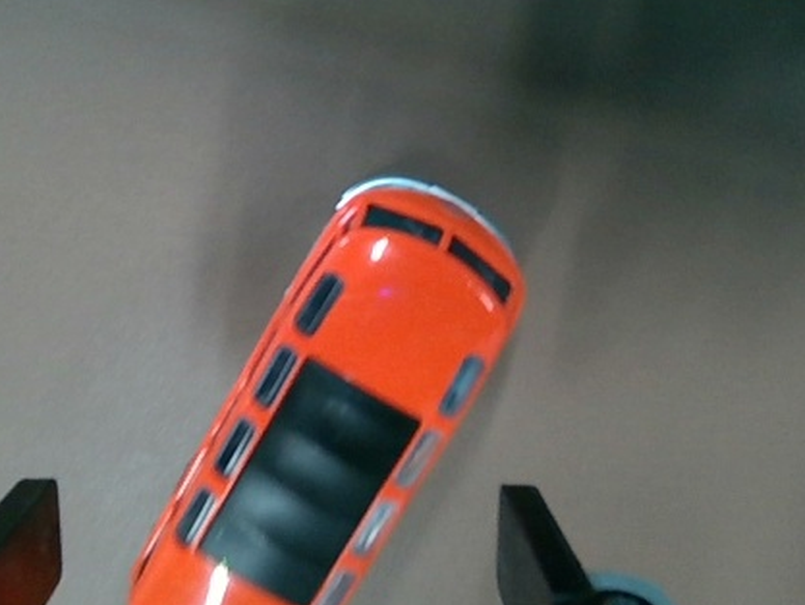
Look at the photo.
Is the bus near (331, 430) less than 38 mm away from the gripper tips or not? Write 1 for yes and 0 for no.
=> 1
